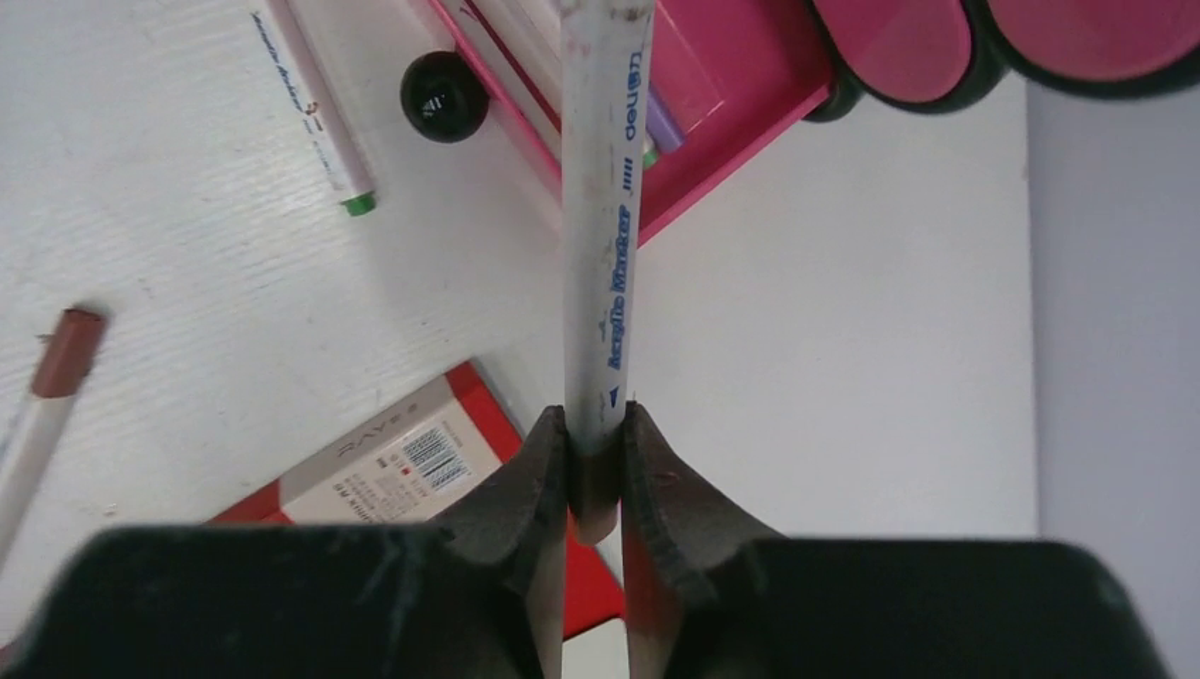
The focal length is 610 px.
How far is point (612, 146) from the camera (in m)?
0.09
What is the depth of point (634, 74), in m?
0.09
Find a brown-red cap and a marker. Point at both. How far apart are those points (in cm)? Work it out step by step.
Brown-red cap: at (72, 345), depth ≈ 21.1 cm
Marker: at (338, 154), depth ≈ 22.0 cm
Gap in the image plane ≈ 11.3 cm
Depth gap = 22.0 − 21.1 = 0.9 cm
Straight-line distance = √(gap in the image plane² + depth gap²) = √(11.3² + 0.9²) = 11.3 cm
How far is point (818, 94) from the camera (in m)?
0.24
